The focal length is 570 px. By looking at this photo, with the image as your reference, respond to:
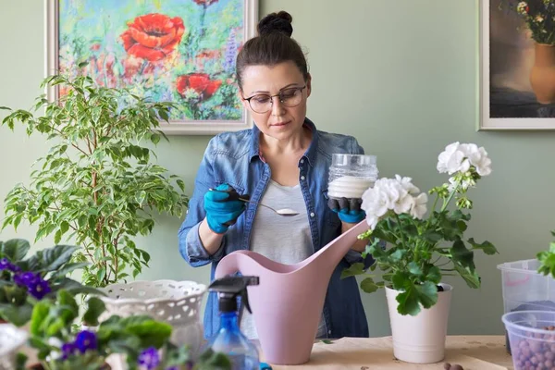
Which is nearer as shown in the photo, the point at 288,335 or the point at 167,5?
the point at 288,335

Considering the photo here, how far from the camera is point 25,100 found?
6.56 feet

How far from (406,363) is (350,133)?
105 centimetres

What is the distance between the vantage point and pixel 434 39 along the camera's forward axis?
196 cm

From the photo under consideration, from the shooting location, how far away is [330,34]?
6.47 ft

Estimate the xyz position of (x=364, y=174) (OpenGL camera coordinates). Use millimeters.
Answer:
(198, 24, -1291)

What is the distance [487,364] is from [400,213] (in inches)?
13.8

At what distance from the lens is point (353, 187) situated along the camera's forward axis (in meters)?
1.24

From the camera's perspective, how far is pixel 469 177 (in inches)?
39.6

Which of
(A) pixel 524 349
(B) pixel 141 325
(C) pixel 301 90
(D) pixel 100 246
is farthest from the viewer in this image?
(D) pixel 100 246

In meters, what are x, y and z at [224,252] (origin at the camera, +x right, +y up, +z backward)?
(-0.15, -0.19, -1.58)

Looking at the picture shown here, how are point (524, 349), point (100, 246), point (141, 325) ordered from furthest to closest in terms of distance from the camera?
point (100, 246) → point (524, 349) → point (141, 325)

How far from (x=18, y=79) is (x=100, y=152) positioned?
555mm

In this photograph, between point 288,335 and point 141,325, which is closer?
point 141,325

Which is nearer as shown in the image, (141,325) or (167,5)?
(141,325)

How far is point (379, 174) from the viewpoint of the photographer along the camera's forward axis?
1.98 metres

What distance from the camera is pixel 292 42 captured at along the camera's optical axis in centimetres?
153

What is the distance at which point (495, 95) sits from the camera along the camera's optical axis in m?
1.95

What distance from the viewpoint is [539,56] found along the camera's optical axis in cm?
194

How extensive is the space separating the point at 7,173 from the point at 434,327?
1598 mm

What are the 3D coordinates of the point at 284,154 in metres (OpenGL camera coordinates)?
(0.02, 0.09, -1.65)

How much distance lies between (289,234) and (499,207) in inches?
33.9

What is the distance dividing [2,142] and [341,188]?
1.36m
